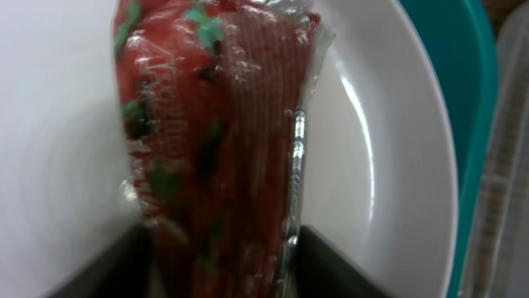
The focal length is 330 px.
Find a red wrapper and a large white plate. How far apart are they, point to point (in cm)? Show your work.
Red wrapper: at (215, 54), depth ≈ 7.9 cm
Large white plate: at (15, 207), depth ≈ 9.7 cm
Offset across the image ≈ 7.3 cm
Depth offset = 9.7 - 7.9 = 1.8 cm
Distance = sqrt(offset across the image^2 + depth offset^2) = sqrt(7.3^2 + 1.8^2) = 7.5 cm
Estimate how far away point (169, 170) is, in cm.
8.3
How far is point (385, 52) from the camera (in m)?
0.09
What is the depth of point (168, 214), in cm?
8.4
